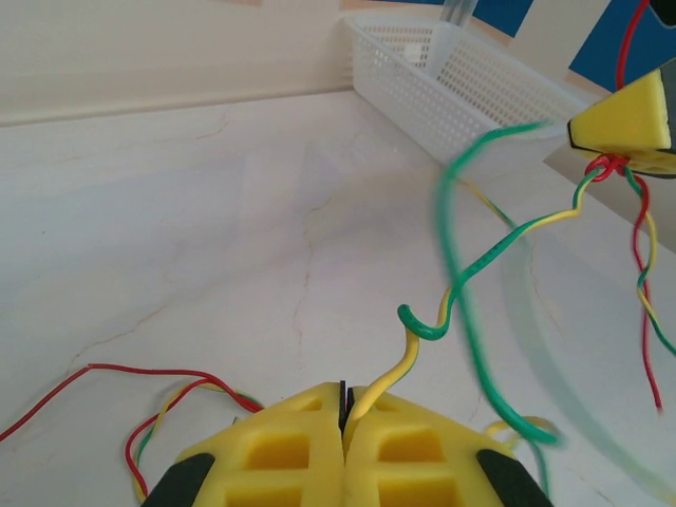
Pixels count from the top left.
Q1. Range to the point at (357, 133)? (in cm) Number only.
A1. 59.4

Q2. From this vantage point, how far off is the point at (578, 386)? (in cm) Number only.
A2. 37.3

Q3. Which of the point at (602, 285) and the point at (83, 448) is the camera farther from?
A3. point at (602, 285)

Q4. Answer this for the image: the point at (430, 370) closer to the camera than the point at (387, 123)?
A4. yes

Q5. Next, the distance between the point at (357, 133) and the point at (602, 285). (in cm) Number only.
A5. 37.0

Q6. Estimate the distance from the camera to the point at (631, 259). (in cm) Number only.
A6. 54.5

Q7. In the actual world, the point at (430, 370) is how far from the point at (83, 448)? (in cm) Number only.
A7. 25.0

